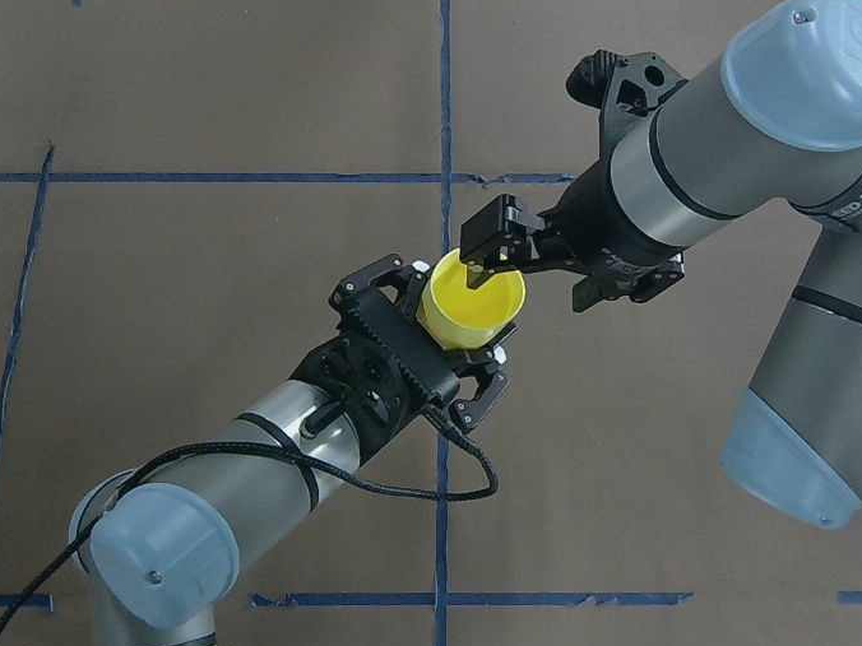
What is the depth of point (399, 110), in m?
0.93
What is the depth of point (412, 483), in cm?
79.0
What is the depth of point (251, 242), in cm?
86.8
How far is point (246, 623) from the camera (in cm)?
74.9
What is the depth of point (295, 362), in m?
0.83
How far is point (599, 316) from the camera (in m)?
0.85
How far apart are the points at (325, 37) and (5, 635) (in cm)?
64.1
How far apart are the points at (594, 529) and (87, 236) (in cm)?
55.5
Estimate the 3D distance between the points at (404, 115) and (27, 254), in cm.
39.4
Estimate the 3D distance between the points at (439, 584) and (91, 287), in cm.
43.1
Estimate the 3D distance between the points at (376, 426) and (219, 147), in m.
0.46
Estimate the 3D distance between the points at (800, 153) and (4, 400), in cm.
72.2
